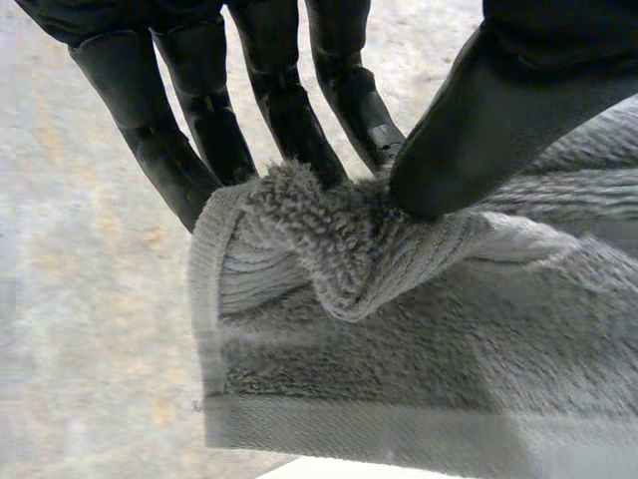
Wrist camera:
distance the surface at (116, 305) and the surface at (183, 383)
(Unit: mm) That's roughly 155 millimeters.
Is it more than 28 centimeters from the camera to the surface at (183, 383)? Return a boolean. True
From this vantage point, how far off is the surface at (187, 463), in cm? Roughly 58.6 centimeters from the viewpoint.
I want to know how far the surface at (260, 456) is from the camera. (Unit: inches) 24.1 inches from the camera.
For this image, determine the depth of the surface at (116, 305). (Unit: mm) Maybe 579 millimeters.
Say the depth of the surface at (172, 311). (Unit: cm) About 59.9 centimeters.
